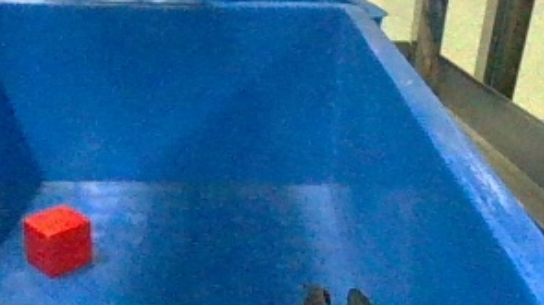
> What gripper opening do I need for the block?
50 millimeters
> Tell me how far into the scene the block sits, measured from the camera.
518 millimeters
